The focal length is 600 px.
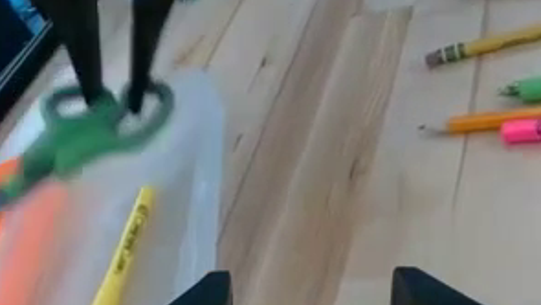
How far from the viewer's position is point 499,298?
0.217m

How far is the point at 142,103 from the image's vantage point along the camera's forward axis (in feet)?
1.061

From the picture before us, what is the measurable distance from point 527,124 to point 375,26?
147mm

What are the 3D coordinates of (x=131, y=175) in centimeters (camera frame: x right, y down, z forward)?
(-9.0, 1.5, 38.1)

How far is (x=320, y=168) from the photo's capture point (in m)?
0.314

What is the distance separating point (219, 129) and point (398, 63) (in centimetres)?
11.7

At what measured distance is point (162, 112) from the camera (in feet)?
1.020

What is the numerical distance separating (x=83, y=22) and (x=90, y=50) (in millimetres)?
15

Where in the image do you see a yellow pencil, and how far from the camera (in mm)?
(112,280), 306 mm

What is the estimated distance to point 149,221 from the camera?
1.116 feet

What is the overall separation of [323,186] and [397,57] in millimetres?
98

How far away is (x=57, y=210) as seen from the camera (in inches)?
15.03

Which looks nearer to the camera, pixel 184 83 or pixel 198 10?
pixel 184 83

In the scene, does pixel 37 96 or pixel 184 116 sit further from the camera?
pixel 37 96

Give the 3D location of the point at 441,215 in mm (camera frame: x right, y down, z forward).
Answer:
(73, 28, 256)

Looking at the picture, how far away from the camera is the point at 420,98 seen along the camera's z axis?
0.315 metres

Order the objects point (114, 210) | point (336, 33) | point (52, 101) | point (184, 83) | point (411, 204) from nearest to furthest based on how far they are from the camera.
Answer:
point (411, 204) → point (52, 101) → point (114, 210) → point (336, 33) → point (184, 83)

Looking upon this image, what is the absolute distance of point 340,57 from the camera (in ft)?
1.236
